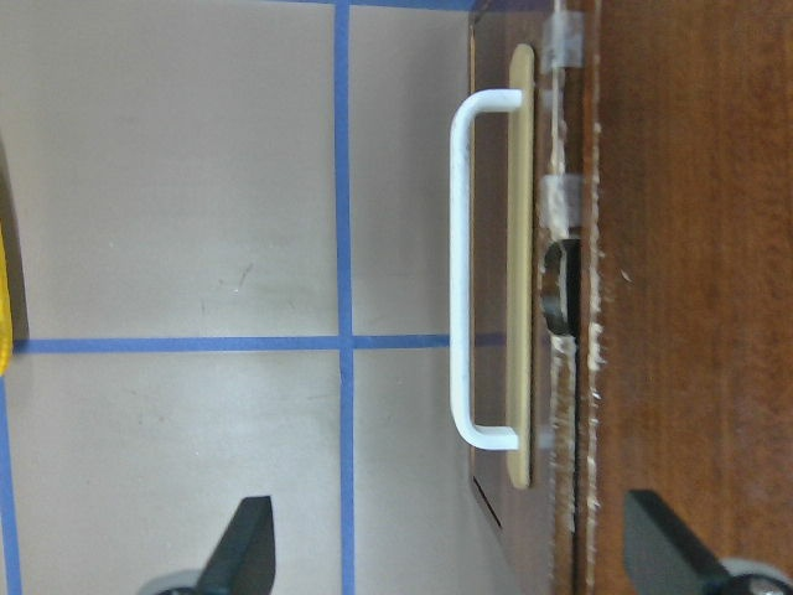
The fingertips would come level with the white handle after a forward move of 11.3 cm.
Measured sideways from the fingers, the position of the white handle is 2.9 cm right.
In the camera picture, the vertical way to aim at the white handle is up.
